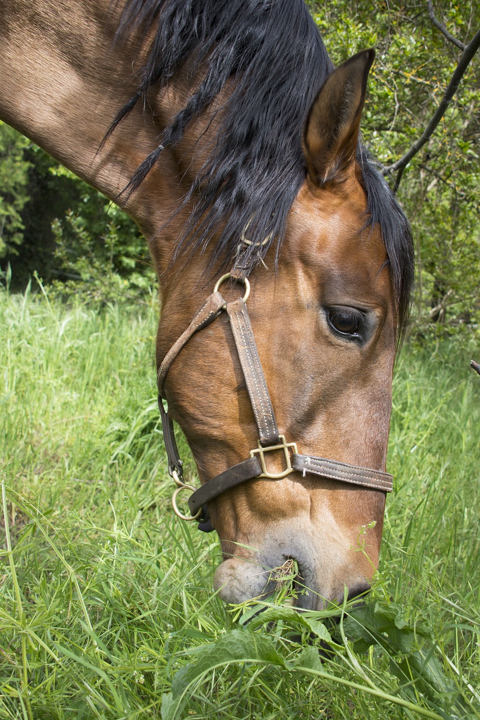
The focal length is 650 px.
How wide do my fingers need to spread to hold the dark brown leather strap at x=252, y=373? No need to be exact. About 22 mm.
Along whichever side is longest, how long is the dark brown leather strap at x=252, y=373? No need to be exact. About 167 mm.
Report the depth value at the dark brown leather strap at x=252, y=373. No need to be exact. About 732 mm.
